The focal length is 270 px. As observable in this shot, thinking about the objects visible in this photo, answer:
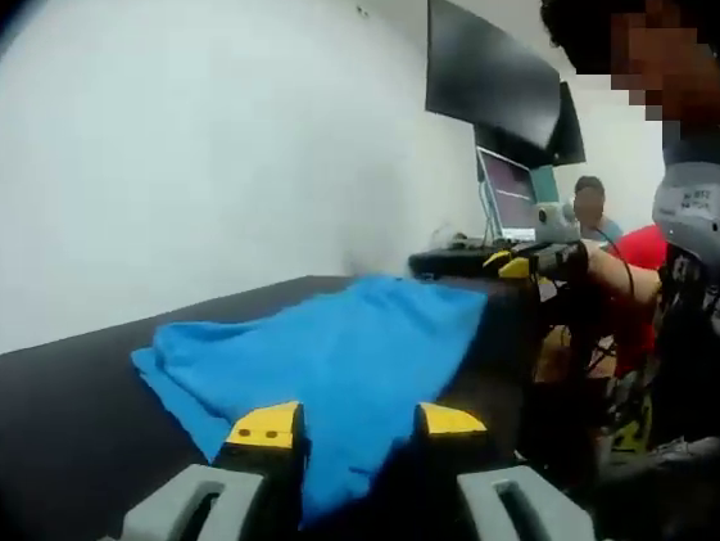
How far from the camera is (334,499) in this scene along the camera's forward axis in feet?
0.31

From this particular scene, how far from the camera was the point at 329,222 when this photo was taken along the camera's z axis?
39.35 inches

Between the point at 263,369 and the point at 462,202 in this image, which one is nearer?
the point at 263,369

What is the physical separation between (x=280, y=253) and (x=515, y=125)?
83.1cm

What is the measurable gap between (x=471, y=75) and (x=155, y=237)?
2.896 ft

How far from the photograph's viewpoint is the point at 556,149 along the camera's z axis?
2.380 feet

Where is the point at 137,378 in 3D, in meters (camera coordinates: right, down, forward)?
(-0.248, 0.115, 0.209)

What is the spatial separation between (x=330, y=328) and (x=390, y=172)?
3.672ft

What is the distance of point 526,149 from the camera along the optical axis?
729 millimetres

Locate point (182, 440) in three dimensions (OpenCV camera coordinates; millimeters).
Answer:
(-125, 117, 133)

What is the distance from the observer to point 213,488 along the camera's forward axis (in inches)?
1.77

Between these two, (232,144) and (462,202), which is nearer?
(232,144)

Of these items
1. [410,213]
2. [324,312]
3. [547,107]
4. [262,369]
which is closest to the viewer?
[262,369]

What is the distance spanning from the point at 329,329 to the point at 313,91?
95.3 cm

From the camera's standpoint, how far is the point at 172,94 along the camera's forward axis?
49.1cm

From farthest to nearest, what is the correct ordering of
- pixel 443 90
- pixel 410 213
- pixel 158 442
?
pixel 410 213 → pixel 443 90 → pixel 158 442

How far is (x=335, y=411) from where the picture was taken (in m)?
0.17

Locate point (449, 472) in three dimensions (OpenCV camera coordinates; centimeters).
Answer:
(2.5, 5.6, 5.7)

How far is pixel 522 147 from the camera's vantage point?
708 millimetres

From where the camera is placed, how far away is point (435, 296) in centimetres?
42.1

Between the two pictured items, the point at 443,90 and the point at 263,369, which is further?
the point at 443,90

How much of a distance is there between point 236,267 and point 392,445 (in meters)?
0.70

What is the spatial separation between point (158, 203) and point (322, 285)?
0.49 m
